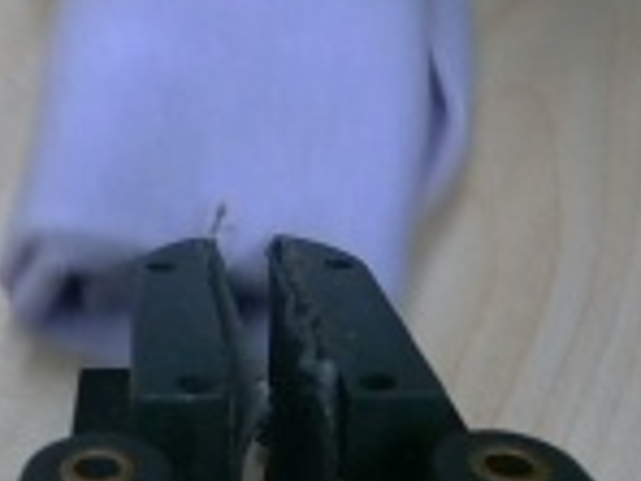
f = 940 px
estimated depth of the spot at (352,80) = 4 inches.
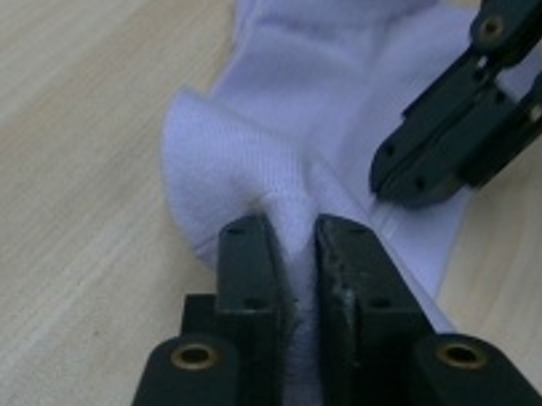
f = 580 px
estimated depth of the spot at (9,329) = 5 inches.
